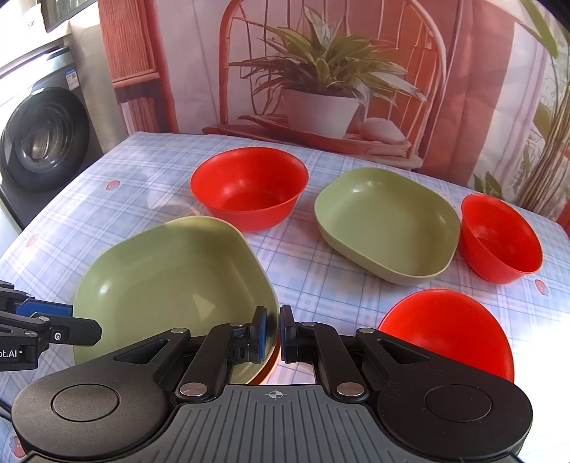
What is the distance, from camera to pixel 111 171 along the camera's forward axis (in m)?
0.39

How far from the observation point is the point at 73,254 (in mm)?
263

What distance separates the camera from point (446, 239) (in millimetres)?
234

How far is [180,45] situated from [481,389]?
61.9cm

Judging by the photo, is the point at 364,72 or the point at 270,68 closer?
the point at 364,72

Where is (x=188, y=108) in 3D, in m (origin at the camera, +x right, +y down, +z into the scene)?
(-0.189, -0.312, 0.515)

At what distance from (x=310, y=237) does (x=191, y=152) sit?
0.861 feet

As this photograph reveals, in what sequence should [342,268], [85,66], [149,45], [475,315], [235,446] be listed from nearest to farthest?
[235,446] → [475,315] → [342,268] → [149,45] → [85,66]

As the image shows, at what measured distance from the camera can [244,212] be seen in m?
0.22

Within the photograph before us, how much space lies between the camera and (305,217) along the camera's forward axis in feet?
0.95

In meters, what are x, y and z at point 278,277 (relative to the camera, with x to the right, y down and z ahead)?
(0.004, 0.027, 0.239)

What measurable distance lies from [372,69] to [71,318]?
20.08 inches

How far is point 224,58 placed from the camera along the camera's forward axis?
16.16 inches

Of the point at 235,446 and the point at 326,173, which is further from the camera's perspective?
the point at 326,173

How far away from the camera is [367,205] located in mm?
290

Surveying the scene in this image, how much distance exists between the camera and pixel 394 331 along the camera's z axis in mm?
161

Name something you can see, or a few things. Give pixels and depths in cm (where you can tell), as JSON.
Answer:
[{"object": "orange plate", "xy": [267, 370]}, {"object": "green square plate", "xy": [171, 281], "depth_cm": 18.8}, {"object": "washing machine", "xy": [43, 139]}]

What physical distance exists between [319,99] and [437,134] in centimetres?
23.6
